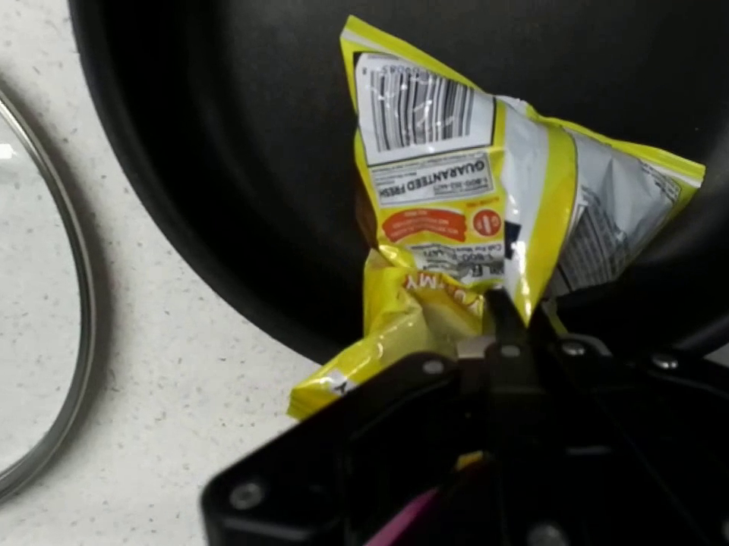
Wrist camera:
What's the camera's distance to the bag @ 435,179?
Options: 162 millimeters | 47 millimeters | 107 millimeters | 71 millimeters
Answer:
162 millimeters
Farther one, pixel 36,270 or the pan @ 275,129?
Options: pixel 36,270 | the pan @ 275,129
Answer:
pixel 36,270
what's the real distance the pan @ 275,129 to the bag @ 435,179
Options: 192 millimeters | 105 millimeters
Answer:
105 millimeters
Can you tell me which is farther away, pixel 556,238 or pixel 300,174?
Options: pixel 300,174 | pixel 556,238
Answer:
pixel 300,174
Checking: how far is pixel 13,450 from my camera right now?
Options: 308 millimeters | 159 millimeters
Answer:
308 millimeters
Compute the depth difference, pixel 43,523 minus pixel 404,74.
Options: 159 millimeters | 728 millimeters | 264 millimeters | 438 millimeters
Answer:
159 millimeters
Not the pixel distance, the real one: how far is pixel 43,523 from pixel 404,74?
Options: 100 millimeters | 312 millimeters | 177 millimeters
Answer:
312 millimeters
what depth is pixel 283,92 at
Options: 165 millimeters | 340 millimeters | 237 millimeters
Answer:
237 millimeters
